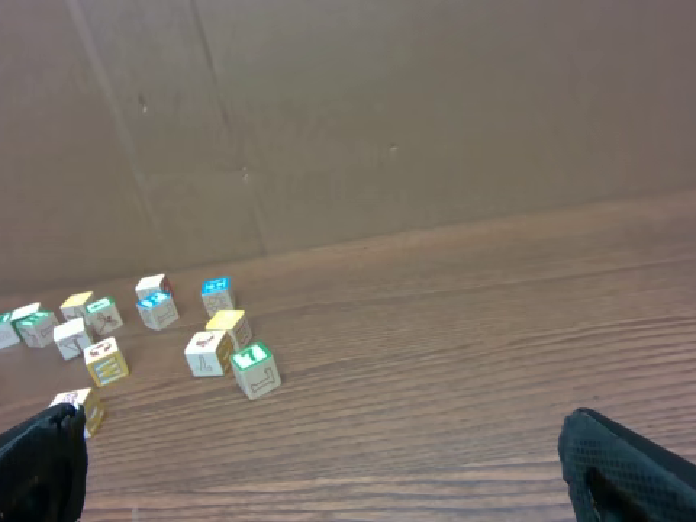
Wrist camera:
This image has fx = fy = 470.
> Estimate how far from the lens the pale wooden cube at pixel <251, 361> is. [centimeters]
38.3 centimeters
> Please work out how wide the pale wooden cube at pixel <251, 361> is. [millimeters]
33 millimeters
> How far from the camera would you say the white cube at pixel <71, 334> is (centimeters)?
49.7 centimeters
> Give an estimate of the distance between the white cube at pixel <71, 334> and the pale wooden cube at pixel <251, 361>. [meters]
0.241 meters
